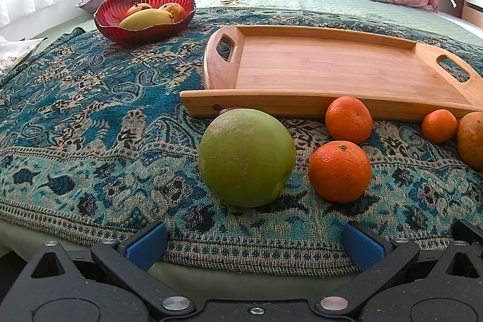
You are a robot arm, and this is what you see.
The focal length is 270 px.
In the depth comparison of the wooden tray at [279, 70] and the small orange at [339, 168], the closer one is the small orange.
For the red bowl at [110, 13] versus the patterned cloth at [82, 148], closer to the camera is the patterned cloth.
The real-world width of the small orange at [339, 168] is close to 40 mm.
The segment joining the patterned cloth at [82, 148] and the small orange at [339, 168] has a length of 213 mm.
